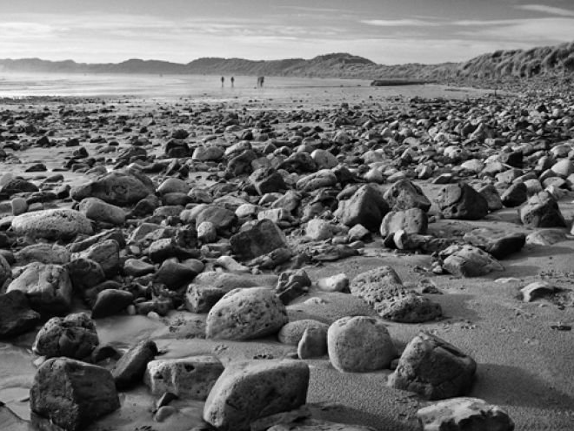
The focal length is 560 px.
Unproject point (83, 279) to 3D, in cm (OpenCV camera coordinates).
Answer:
(-119, 38, 317)

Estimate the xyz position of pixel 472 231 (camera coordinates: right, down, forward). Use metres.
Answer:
(1.28, 0.11, 4.08)

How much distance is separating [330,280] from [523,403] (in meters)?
1.34

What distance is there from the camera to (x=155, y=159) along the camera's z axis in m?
7.98

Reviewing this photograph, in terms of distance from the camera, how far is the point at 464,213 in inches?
170

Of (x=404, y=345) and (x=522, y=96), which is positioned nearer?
(x=404, y=345)

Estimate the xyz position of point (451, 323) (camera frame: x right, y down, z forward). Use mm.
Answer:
(748, 495, 2667)

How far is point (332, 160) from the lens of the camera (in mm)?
7035

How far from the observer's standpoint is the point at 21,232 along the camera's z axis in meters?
4.12

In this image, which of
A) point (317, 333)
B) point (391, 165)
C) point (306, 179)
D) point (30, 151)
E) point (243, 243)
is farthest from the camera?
point (30, 151)

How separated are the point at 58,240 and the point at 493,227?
10.5 ft

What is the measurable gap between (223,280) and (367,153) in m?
4.57

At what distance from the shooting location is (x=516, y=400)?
2.02 meters

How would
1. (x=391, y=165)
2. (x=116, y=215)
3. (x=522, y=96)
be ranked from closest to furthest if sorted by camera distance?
(x=116, y=215)
(x=391, y=165)
(x=522, y=96)

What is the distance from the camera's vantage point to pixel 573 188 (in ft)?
16.5

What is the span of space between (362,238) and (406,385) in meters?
1.95

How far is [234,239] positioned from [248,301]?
1.21 metres

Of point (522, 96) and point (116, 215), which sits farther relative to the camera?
point (522, 96)

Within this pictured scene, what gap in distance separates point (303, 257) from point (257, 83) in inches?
1704

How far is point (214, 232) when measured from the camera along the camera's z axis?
13.7 feet

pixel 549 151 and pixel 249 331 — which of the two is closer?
pixel 249 331

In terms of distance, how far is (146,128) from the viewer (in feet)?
39.7

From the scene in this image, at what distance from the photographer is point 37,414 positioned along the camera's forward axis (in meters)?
1.99
